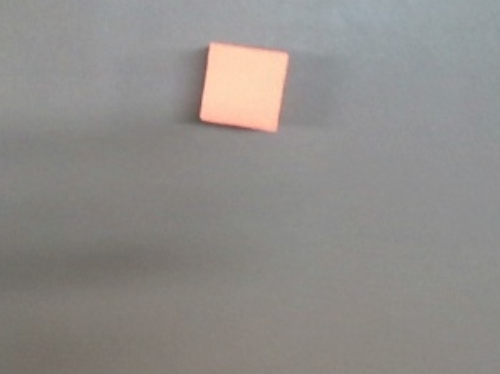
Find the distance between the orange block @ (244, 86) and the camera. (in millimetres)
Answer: 501 millimetres
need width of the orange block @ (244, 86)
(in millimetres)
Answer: 61 millimetres
